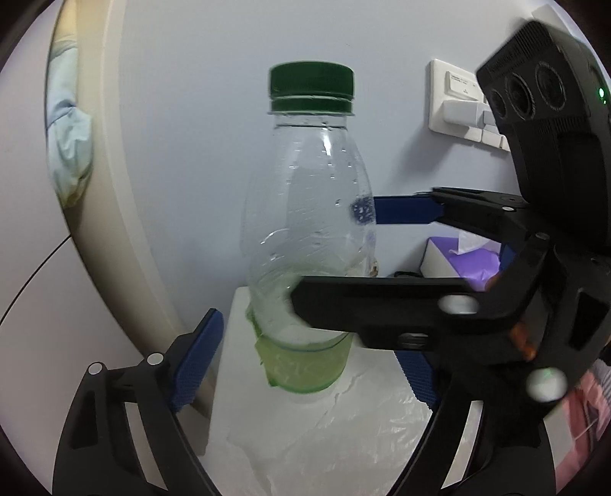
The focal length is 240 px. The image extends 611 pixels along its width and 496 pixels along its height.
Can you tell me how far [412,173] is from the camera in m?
0.240

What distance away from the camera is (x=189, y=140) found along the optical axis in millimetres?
201

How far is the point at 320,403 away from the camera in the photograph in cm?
14.4

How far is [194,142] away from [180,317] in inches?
9.76

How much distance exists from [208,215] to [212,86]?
0.454 feet

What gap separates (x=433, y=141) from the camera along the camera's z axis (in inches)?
8.72

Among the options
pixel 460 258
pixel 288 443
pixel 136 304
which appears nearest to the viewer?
pixel 288 443

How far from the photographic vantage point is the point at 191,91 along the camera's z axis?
0.572 feet

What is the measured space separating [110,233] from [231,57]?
0.732ft

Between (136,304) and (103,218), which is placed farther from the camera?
(136,304)

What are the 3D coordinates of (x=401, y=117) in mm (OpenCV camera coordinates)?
(107, -139, 207)

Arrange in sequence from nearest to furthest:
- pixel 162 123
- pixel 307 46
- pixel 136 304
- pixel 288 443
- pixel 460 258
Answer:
pixel 288 443, pixel 307 46, pixel 162 123, pixel 460 258, pixel 136 304

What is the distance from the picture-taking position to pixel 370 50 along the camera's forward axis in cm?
16.6

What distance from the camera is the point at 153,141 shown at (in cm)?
19.3

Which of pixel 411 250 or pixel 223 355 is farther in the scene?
pixel 411 250

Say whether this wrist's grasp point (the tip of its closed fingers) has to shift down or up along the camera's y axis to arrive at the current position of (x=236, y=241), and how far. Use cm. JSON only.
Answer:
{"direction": "up", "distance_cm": 4.2}

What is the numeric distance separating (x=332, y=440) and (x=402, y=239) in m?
0.241

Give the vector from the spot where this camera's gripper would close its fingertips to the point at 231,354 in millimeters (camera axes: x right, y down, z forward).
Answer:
(-59, 55, 48)

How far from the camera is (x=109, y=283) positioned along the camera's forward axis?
0.226 m

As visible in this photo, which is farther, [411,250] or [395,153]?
[411,250]

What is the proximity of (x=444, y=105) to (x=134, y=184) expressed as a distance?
35.6cm

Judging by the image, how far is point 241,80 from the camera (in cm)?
17.7

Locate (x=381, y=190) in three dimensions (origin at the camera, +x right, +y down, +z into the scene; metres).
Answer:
(0.090, -0.065, 0.250)

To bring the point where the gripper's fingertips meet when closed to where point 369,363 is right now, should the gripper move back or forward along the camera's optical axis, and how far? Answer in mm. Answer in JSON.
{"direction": "forward", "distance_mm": 40}

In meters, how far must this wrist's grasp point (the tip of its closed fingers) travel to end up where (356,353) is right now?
0.087

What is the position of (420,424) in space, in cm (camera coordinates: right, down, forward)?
(8.5, 12.7, 11.8)

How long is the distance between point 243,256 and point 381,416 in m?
0.224
